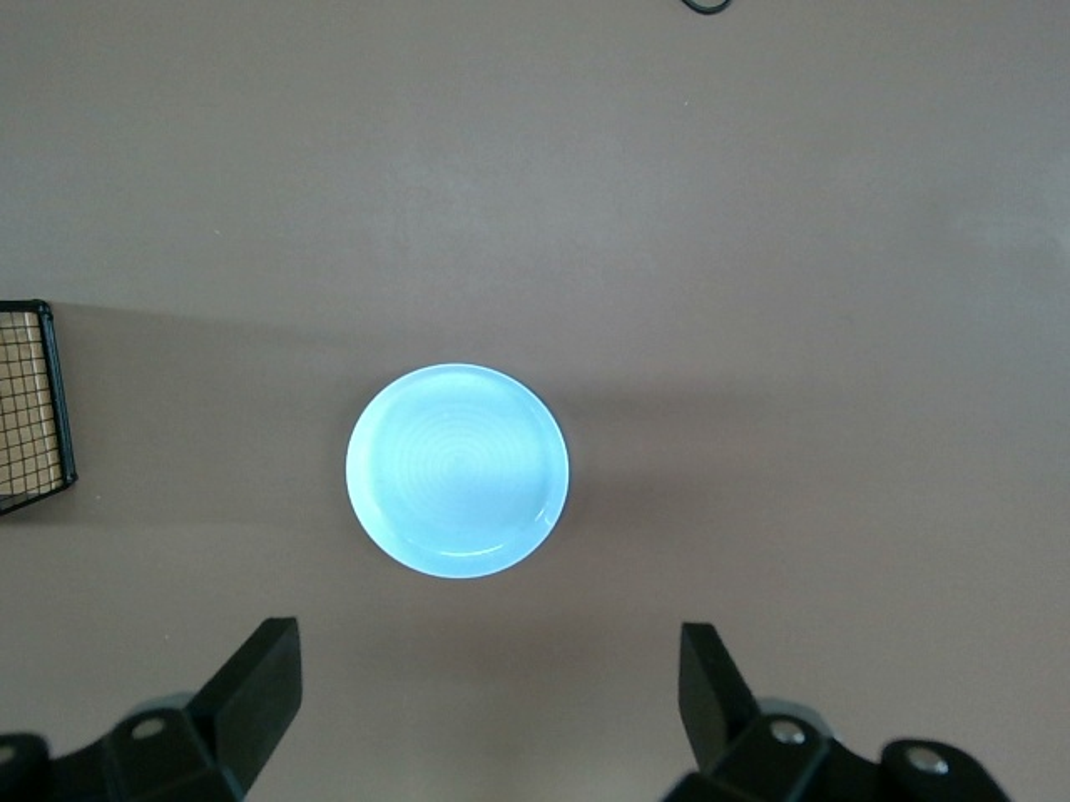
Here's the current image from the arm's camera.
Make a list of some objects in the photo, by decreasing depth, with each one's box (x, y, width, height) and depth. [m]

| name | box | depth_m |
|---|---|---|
| light blue plate | [346, 364, 222, 214] | 0.558 |
| black wire mesh basket | [0, 301, 77, 214] | 0.527 |

